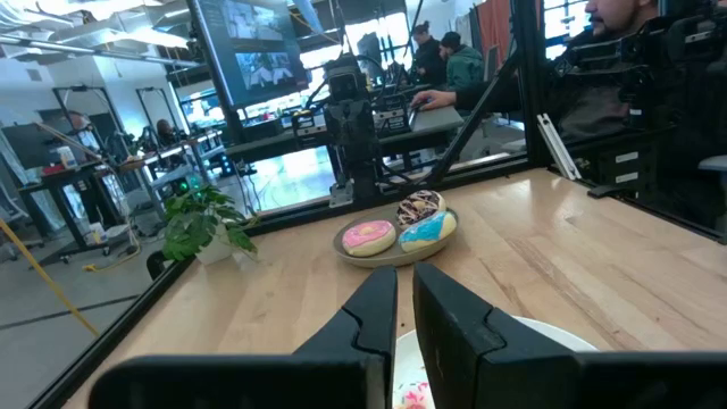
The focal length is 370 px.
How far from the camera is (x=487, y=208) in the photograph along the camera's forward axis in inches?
23.88

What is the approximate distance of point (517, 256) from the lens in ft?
1.481

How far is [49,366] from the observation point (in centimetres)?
189.1

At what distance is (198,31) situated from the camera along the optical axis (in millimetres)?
994

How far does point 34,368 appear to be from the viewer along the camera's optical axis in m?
1.899

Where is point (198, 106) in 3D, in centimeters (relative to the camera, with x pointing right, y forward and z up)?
(-193.8, 421.8, 118.2)

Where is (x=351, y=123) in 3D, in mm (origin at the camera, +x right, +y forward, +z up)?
(-24, 585, 136)

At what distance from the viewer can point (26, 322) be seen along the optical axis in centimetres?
245.8

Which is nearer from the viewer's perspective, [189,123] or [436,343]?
[436,343]

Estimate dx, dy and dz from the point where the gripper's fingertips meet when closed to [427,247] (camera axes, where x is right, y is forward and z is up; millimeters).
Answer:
(70, 373, -31)

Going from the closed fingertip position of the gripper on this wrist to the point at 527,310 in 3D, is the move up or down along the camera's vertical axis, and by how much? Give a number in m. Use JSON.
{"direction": "down", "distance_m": 0.081}

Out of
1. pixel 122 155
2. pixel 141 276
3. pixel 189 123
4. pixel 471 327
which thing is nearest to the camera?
pixel 471 327

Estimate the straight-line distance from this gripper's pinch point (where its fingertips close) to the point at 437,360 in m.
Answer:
0.033

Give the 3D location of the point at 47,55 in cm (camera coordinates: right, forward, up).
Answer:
(-330.4, 377.1, 159.1)

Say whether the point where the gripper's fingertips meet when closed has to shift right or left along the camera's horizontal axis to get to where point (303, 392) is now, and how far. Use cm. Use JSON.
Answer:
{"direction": "left", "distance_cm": 1.6}

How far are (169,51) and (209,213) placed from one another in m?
4.446

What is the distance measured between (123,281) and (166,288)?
2.615 metres

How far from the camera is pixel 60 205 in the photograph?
322.2 centimetres

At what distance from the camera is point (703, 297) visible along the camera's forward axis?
1.028 ft

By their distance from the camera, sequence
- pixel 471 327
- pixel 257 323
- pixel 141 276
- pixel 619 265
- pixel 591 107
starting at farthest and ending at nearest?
pixel 141 276 > pixel 591 107 > pixel 257 323 > pixel 619 265 > pixel 471 327

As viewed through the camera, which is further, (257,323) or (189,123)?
(189,123)

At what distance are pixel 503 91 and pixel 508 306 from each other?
0.504 m

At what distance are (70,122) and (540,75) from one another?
4.263m

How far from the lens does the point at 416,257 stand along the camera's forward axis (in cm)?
48.4

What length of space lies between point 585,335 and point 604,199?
0.983ft

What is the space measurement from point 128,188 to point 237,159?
10.275 feet

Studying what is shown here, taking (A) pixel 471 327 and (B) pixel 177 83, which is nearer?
(A) pixel 471 327
